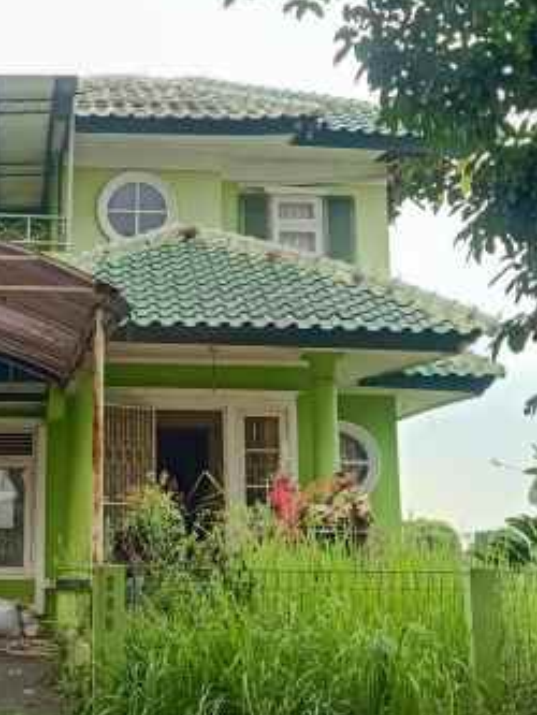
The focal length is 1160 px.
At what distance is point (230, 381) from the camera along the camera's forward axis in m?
13.0

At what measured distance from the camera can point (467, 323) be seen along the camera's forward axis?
13.4 metres

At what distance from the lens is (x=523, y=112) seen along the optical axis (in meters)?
4.98

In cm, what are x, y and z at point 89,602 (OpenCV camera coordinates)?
(-116, 157, 756)

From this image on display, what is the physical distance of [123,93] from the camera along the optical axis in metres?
17.8

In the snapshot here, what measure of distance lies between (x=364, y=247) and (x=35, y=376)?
621 centimetres

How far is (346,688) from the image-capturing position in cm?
586

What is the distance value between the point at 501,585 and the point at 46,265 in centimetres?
368

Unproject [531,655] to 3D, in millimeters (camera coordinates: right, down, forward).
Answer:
(1404, 1605, 6734)

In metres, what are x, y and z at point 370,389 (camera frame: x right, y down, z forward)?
(1.33, 0.40, 15.93)

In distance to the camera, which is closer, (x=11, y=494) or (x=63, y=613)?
(x=63, y=613)

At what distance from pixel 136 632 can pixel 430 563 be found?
1.74 metres

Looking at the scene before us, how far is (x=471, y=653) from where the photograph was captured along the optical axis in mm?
6568

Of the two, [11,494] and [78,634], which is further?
[11,494]

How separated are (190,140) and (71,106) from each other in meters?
3.16

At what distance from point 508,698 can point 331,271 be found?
27.4ft

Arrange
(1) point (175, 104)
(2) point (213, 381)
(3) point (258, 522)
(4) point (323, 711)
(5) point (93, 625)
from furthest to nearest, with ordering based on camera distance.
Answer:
(1) point (175, 104)
(2) point (213, 381)
(3) point (258, 522)
(5) point (93, 625)
(4) point (323, 711)

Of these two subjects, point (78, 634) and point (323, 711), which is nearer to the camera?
point (323, 711)

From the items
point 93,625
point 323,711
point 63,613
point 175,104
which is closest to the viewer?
point 323,711

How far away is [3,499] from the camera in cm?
1483

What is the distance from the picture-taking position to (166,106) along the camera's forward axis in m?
16.9

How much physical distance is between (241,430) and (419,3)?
27.5 feet

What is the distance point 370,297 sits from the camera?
13572mm
